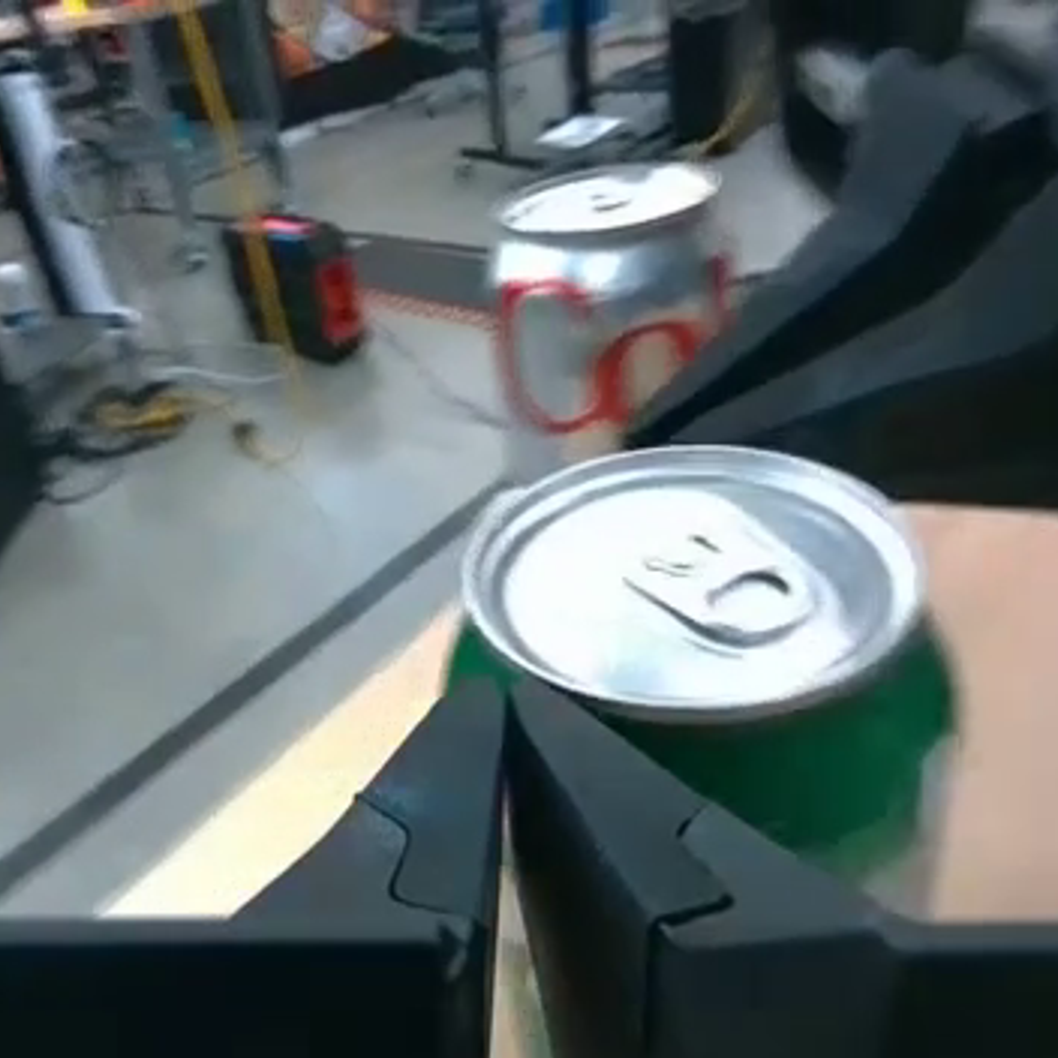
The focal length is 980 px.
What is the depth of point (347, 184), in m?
4.49
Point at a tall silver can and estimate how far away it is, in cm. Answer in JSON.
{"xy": [608, 272], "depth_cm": 23.8}
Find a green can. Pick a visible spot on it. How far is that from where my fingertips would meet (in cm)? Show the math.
Where the fingertips would meet: pixel (504, 720), depth ≈ 11.0 cm
Green can: pixel (695, 581), depth ≈ 12.2 cm
Ahead = object depth − fingertip depth = 12.2 − 11.0 = 1.2 cm
Right of the fingertips ≈ 2.5 cm
Down from the fingertips ≈ -1.5 cm
Distance = √(ahead² + right² + down²) = √(1.2² + 2.5² + (-1.5)²) = 3.2 cm
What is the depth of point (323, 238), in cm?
279.3
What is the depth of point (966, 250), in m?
0.17
